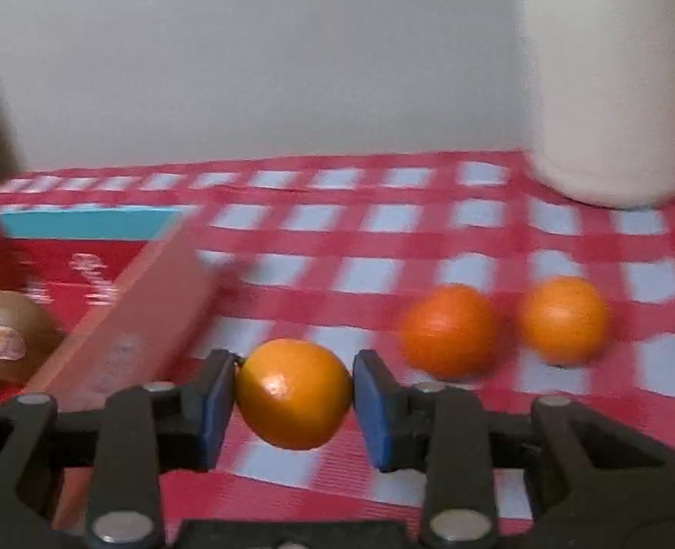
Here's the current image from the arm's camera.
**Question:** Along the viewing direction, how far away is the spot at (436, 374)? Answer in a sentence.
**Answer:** The distance from the camera to the spot at (436, 374) is 24.0 centimeters.

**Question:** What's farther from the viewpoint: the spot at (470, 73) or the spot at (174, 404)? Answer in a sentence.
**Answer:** Of the spot at (470, 73) and the spot at (174, 404), the one with the larger depth is the spot at (470, 73).

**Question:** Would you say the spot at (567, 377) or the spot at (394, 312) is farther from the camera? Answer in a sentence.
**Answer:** Depth comparison of the spot at (567, 377) and the spot at (394, 312): the farther is the spot at (394, 312).

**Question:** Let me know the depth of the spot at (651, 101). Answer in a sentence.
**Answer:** From the lens, the spot at (651, 101) is about 28.7 centimeters away.

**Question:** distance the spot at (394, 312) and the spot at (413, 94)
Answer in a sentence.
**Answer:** The estimated distance from the spot at (413, 94) to the spot at (394, 312) is 25.1 centimeters.

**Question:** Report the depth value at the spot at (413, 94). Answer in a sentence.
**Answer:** In camera coordinates, the spot at (413, 94) has a depth of 47.3 centimeters.

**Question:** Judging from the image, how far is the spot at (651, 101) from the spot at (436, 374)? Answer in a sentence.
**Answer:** Between the spot at (651, 101) and the spot at (436, 374), the distance is 20.4 centimeters.

